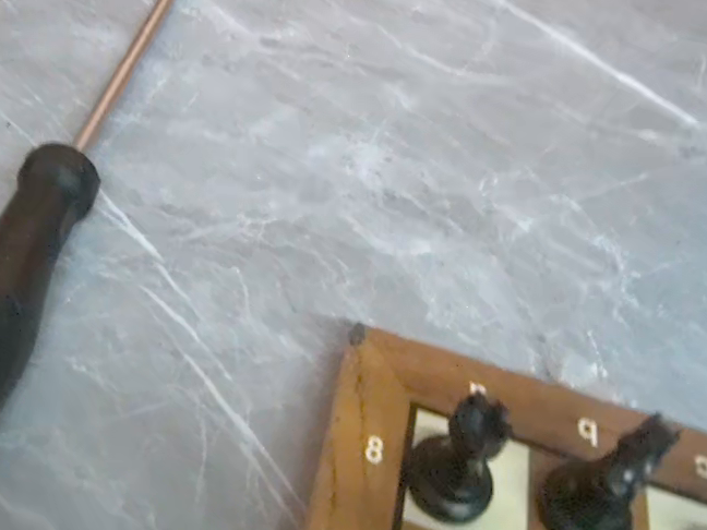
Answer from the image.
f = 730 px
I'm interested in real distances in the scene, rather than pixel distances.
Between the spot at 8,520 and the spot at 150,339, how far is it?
about 5 cm

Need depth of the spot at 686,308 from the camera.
about 24 cm

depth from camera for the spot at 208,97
about 26 cm

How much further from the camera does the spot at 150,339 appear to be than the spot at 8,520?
about 3 cm

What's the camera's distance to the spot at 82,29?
about 27 cm

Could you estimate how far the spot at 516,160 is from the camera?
about 27 cm

